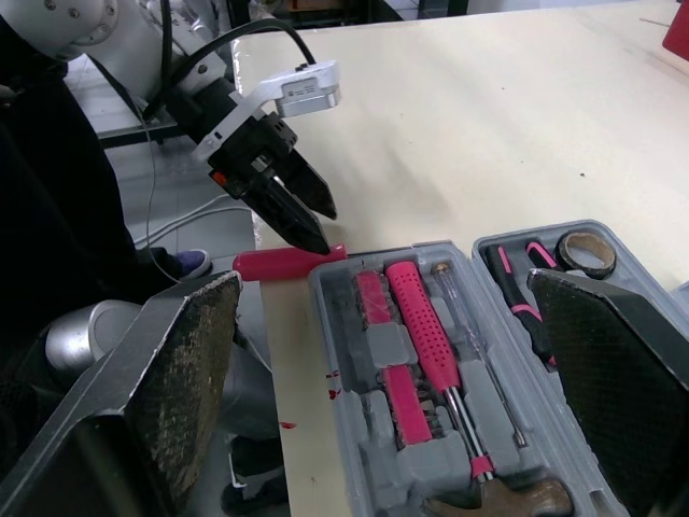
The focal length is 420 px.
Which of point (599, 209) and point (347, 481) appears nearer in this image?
point (347, 481)

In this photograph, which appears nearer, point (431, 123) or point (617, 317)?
point (617, 317)

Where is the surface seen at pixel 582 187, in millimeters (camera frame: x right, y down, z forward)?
(222, -68, 391)

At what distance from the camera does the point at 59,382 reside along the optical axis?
1.139ft

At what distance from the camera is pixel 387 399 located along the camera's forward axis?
0.250 meters

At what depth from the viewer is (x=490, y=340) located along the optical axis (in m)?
0.272

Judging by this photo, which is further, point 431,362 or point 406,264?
point 406,264

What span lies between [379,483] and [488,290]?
14.6 centimetres

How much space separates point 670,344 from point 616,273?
11.37 inches

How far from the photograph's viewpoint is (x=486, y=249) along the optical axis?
32.2 cm

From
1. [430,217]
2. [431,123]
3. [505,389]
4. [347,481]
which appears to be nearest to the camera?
[347,481]

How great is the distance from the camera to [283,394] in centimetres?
26.6

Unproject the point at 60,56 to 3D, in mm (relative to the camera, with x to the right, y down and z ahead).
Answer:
(-183, -131, 266)

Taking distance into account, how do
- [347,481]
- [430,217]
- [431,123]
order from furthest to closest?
[431,123]
[430,217]
[347,481]

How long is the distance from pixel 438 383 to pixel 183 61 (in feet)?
0.868

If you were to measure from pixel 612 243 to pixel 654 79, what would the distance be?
1.199 ft

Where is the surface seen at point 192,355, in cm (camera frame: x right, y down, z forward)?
(-2.6, 1.6, 7.1)

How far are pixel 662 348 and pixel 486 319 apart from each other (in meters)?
0.222

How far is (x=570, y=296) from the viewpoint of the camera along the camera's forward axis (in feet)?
0.277

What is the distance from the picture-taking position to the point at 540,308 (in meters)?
0.098

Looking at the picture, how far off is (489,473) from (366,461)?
0.213 ft

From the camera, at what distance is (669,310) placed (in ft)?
0.926

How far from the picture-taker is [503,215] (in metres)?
0.366
